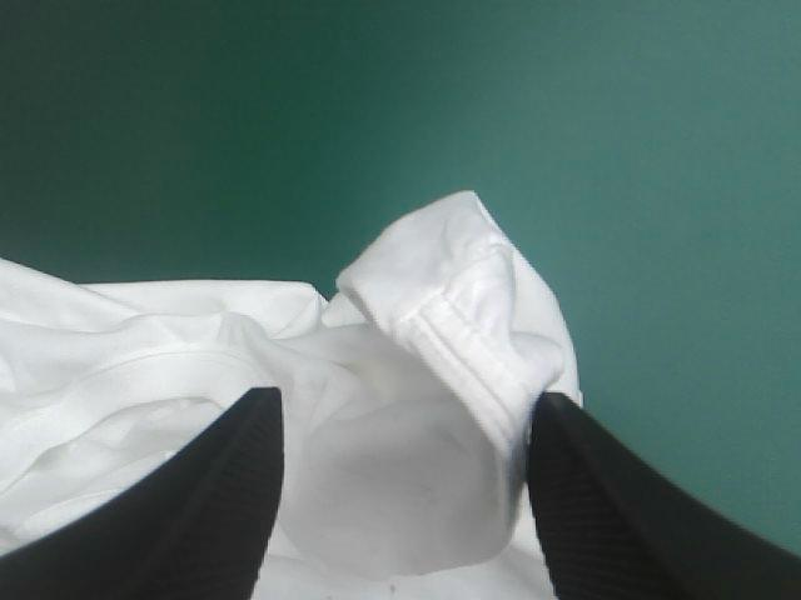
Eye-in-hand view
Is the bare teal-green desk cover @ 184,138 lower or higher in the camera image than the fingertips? In the camera image, the bare teal-green desk cover @ 184,138 appears higher than the fingertips.
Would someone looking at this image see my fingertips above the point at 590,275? No.
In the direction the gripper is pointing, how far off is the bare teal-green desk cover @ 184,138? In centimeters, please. That'd be 21.5 centimeters.
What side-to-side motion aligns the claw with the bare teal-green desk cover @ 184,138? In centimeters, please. 11.1 centimeters to the left.
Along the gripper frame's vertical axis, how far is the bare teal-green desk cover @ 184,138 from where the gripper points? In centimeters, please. Go 2.5 centimeters up.
